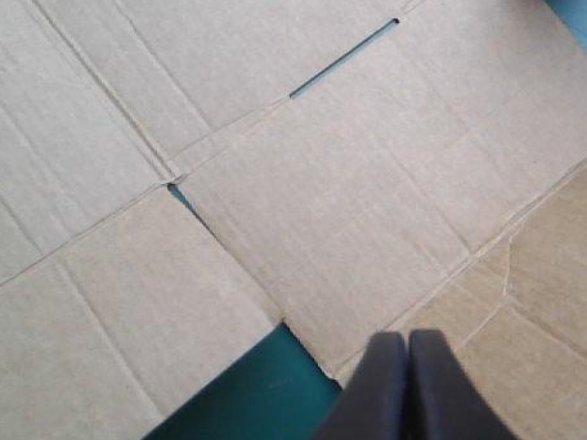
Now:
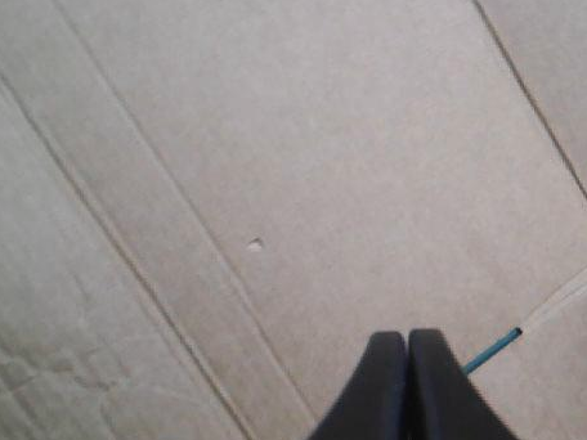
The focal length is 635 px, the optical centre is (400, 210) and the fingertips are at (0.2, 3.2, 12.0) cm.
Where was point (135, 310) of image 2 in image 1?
[20, 12]
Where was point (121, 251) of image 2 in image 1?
out of view
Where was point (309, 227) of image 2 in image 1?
out of view
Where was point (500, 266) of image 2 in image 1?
out of view
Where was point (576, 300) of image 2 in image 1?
out of view
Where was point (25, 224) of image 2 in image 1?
out of view
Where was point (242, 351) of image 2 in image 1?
[118, 46]
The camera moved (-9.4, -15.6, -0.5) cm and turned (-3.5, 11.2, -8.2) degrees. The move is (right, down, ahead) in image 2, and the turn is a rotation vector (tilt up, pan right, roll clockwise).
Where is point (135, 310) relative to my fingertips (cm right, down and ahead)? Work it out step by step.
Match in image 1: (20, 12)
Lens distortion: small
Corrected for the turn = (20, 12) rotated by (3.5, -11.2, 8.2) degrees = (-143, -138)
Parallax in y = -138 - 310 = -448 px
Pixels from centre = -138 - 210 = -348 px
Depth = (focal length * move down - pixels from centre * move ahead) / parallax = (635 * (-15.6) - (-348) * (-0.5)) / (-448) = (-9906 - 174) / (-448) = -10080 / (-448) = 22.5 cm
Right of the camera = (x - centre x) * depth / focal length = (135 - 400) * 22.5 / 635 = -9.4 cm
Down from the camera = (y - centre y) * depth / focal length = (310 - 210) * 22.5 / 635 = 3.5 cm
From the fingertips = (right, down, depth) - fingertips = (-9.4, 3.5, 22.5) - (0.2, 3.2, 12.0) = (-9.6, 0.3, 10.5) cm
Would closing now pinch that exact spot? no
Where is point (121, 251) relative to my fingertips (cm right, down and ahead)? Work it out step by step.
Match in image 1: out of view, so can't triangulate
Depth: about 22.7 cm
Right of the camera = (x - centre x) * depth / focal length = (121 - 400) * 22.7 / 635 = -10.0 cm
Down from the camera = (y - centre y) * depth / focal length = (251 - 210) * 22.7 / 635 = 1.5 cm
From the fingertips = (right, down, depth) - fingertips = (-10.0, 1.5, 22.7) - (0.2, 3.2, 12.0) = (-10.2, -1.7, 10.7) cm
Would closing now pinch that exact spot? no
